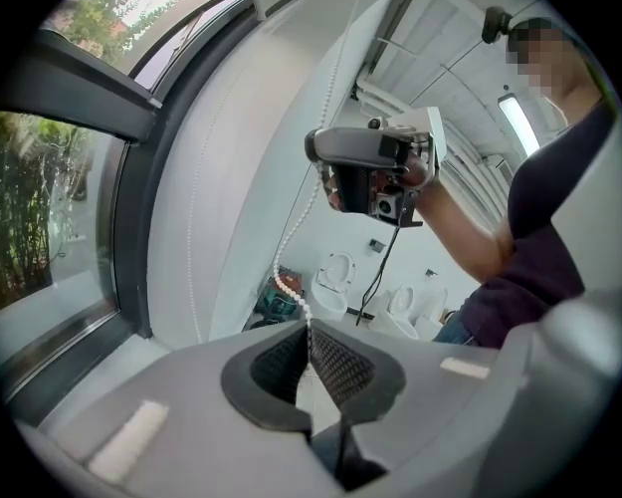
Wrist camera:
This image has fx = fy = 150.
From the viewpoint of this photo, the spot at (x=353, y=269) is 1.684 m away.
The spot at (x=241, y=232) sits 0.305 m from the camera.
Compared with the spot at (x=197, y=234), the spot at (x=372, y=324) is farther from the lens by 1.625 m.
The depth at the spot at (x=349, y=130) is 0.093 m.
Out of the spot at (x=438, y=219) and the spot at (x=278, y=304), the one further from the camera is the spot at (x=278, y=304).
Going straight from the spot at (x=197, y=234) to the spot at (x=372, y=324) covers 2.241 m.
